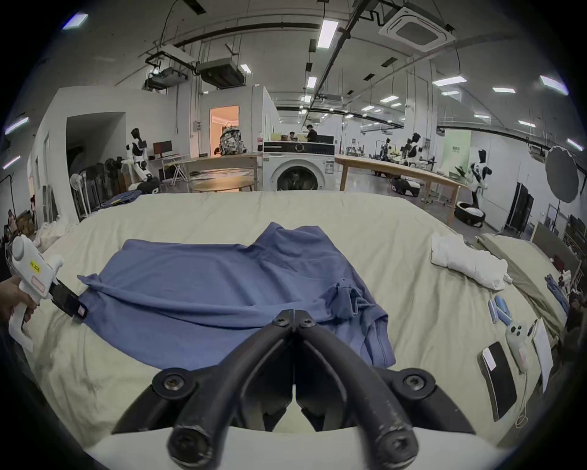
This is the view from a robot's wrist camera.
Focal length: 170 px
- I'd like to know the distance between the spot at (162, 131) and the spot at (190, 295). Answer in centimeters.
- Roughly 641.8 cm
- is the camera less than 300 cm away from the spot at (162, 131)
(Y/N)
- N
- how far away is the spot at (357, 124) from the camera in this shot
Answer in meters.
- Roughly 6.055 m
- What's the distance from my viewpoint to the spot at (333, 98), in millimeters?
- Roughly 5931 mm
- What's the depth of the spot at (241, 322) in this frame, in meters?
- Roughly 0.239 m
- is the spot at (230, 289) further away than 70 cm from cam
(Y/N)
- N
